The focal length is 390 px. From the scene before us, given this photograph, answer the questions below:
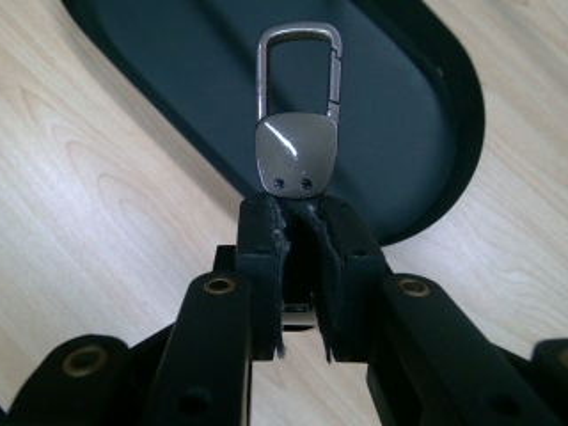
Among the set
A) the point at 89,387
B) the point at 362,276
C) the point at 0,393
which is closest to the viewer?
the point at 89,387

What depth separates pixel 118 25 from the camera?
24.4 centimetres

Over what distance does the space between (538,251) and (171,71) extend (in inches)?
10.38

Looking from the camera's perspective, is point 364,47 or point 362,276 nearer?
point 362,276

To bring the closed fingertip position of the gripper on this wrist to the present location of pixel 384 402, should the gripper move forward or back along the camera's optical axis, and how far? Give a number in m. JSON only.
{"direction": "back", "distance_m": 0.039}

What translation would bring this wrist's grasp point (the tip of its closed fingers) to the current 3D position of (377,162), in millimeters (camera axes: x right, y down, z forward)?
(57, -39, 137)

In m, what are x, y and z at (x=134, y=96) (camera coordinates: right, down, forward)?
(-0.097, -0.075, 0.244)

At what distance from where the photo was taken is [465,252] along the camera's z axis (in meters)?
0.253

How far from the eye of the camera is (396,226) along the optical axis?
0.248 meters

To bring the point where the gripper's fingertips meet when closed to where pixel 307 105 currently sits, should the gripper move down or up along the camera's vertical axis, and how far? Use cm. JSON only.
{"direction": "up", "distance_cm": 7.5}

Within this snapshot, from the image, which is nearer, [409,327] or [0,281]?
[409,327]

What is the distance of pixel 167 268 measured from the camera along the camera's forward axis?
0.238m

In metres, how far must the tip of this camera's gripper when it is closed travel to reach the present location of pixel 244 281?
0.040

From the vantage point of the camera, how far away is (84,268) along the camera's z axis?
0.234 metres

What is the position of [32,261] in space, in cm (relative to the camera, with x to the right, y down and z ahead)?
(-15.8, 3.1, 23.3)

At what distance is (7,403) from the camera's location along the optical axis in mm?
224

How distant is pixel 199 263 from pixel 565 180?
24.4cm

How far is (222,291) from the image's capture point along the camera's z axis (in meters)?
0.071

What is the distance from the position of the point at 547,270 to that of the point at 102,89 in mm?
310

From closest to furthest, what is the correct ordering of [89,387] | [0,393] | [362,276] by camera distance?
[89,387]
[362,276]
[0,393]

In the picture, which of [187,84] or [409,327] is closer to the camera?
[409,327]

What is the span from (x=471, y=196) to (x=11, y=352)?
0.306 meters

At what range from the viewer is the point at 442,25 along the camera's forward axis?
232 millimetres

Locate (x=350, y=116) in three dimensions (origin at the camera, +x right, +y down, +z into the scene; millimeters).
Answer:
(42, -62, 251)

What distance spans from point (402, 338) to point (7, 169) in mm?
265

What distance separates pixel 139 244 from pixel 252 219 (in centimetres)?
16.7

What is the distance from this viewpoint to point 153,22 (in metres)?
0.246
